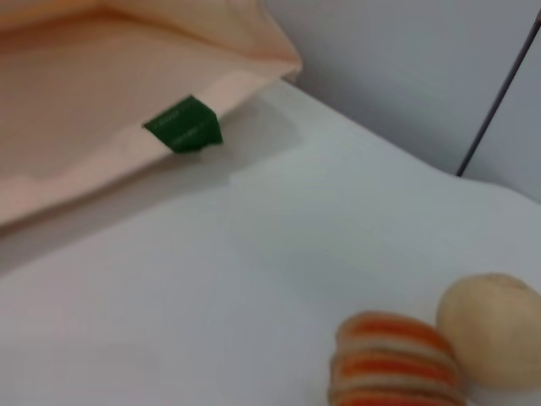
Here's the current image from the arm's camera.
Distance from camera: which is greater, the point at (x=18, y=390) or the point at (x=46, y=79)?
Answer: The more distant is the point at (x=46, y=79).
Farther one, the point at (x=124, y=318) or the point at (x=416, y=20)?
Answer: The point at (x=416, y=20), by depth.
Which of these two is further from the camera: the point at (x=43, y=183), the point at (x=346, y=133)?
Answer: Looks like the point at (x=346, y=133).
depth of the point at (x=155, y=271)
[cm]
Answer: Close to 28.2 cm.
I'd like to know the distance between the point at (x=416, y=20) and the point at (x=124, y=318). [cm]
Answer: That's roughly 27.9 cm.
